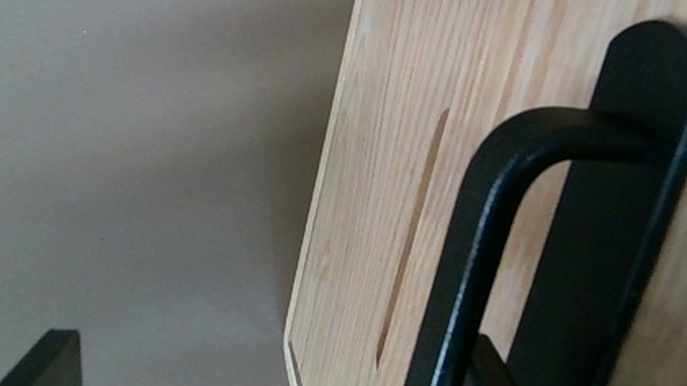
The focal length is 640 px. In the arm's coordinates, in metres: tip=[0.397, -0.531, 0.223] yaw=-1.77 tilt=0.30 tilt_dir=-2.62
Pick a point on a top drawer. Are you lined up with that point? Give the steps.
Top drawer: at (552, 116)
Going straight down, the gripper lands at: (211, 60)
Offset right in the image ~ 0.053 m
Offset up in the image ~ 0.063 m (as if seen from straight overhead; perspective puts the point's pixel below the landing spot)
Image right, in the arm's axes = (cos(yaw), sin(yaw)) = (cos(-1.77), sin(-1.77)) = (-0.198, -0.980)
Image up, in the arm's axes = (-sin(yaw), cos(yaw)) = (0.980, -0.198)
Move = offset right * image right + offset up * image up = 0.053 * (-0.198, -0.980) + 0.063 * (0.980, -0.198) = (0.051, -0.064) m
Target = tip + move = (0.397, -0.531) + (0.051, -0.064) = (0.448, -0.595) m
Length of the move = sqrt(0.051**2 + (-0.064)**2) = 0.082 m
Lined up (within 0.02 m)? 0.082 >= 0.02, so no
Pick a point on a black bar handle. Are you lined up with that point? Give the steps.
Black bar handle: at (468, 277)
Going straight down, the gripper lands at: (211, 60)
Offset right in the image ~ 0.035 m
Offset up in the image ~ 0.036 m (as if seen from straight overhead; perspective puts the point's pixel below the landing spot)
Image right, in the arm's axes = (cos(yaw), sin(yaw)) = (cos(-1.77), sin(-1.77)) = (-0.198, -0.980)
Image up, in the arm's axes = (-sin(yaw), cos(yaw)) = (0.980, -0.198)
Move = offset right * image right + offset up * image up = 0.035 * (-0.198, -0.980) + 0.036 * (0.980, -0.198) = (0.028, -0.041) m
Target = tip + move = (0.397, -0.531) + (0.028, -0.041) = (0.425, -0.572) m
Length of the move = sqrt(0.028**2 + (-0.041)**2) = 0.050 m
Lined up (within 0.02 m)? 0.050 >= 0.02, so no
